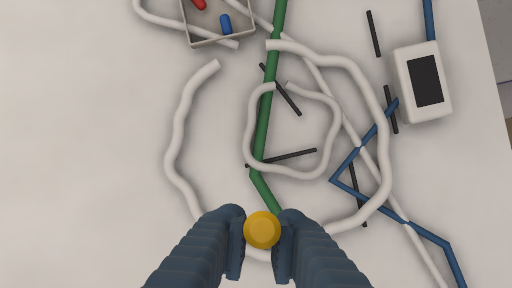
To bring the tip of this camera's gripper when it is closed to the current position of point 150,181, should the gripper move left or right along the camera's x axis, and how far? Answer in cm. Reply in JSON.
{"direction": "left", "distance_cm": 14.6}

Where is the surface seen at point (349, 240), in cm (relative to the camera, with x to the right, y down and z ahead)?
(12.7, 13.1, 55.7)

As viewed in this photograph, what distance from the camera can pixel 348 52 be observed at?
0.56 metres

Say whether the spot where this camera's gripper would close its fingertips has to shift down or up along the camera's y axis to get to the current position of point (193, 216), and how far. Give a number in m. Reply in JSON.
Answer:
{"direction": "down", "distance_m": 0.026}

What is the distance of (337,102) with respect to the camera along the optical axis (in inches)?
21.40

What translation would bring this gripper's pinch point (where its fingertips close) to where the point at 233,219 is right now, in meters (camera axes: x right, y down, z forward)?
(-0.017, -0.020, -0.022)

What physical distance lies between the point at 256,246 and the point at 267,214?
0.79 inches

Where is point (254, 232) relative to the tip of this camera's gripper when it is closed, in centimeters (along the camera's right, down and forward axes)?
(-0.3, -1.7, -5.0)

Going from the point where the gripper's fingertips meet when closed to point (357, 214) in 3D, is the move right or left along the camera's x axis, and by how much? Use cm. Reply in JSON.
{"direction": "right", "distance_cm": 13.2}

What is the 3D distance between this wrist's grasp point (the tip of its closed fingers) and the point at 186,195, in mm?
264

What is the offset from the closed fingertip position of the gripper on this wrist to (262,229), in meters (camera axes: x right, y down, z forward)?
(0.002, -0.019, -0.050)

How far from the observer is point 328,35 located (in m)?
0.56

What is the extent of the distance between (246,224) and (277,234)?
0.064 ft

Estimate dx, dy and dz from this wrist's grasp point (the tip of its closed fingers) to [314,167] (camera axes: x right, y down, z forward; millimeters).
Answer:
(77, -38, 262)

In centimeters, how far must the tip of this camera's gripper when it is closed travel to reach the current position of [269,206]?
25.1

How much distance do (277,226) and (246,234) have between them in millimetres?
19

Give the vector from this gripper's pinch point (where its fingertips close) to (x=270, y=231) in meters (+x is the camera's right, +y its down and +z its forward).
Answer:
(0.006, -0.018, -0.050)

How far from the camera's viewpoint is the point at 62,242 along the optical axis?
0.56 metres

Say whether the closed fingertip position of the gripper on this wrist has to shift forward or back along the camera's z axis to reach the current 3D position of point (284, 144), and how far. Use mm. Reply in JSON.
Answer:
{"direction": "forward", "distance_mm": 262}

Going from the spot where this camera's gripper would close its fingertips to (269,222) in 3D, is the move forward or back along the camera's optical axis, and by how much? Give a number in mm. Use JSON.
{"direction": "back", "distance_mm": 49}
